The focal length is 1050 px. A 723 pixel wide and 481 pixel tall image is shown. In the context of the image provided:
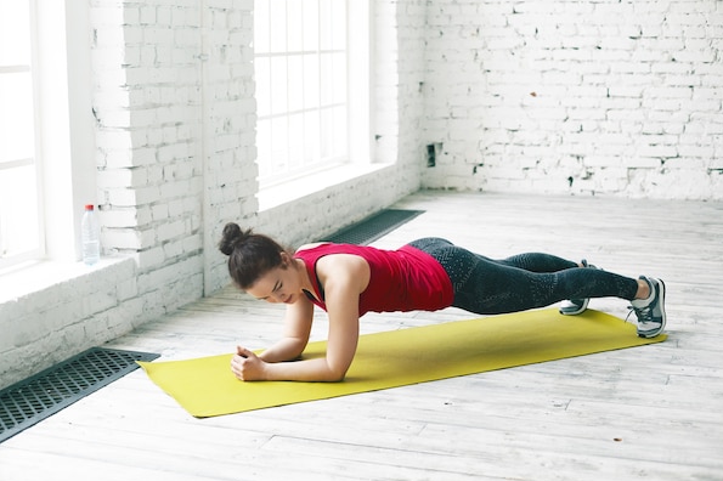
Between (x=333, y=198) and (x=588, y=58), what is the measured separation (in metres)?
2.29

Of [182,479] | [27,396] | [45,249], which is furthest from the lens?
[45,249]

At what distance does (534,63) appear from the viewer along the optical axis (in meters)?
7.15

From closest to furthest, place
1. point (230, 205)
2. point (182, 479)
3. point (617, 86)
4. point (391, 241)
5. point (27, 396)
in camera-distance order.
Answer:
point (182, 479) < point (27, 396) < point (230, 205) < point (391, 241) < point (617, 86)

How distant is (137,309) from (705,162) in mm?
4369

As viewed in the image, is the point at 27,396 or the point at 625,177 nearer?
the point at 27,396

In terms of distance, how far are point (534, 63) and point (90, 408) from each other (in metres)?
4.84

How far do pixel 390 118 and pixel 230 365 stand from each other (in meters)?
3.63

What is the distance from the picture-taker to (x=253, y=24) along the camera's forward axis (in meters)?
4.71

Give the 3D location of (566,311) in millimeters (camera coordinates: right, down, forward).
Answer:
(797, 276, 4093)

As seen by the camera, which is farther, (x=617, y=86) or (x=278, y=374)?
(x=617, y=86)

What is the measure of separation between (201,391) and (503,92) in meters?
4.56

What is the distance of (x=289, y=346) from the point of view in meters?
3.41

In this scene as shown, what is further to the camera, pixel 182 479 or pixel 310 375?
pixel 310 375

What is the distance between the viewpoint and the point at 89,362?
3.52 metres

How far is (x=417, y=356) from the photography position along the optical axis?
3.57 metres

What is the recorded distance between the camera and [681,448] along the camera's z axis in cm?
273

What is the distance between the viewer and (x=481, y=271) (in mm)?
3435

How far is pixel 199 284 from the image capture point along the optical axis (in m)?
4.41

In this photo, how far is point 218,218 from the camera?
177 inches

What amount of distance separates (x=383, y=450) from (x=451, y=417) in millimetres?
322

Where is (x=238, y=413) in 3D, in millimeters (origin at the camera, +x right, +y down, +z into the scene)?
(-351, 495, 3010)

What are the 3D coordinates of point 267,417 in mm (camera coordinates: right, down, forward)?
(-265, 501, 2986)
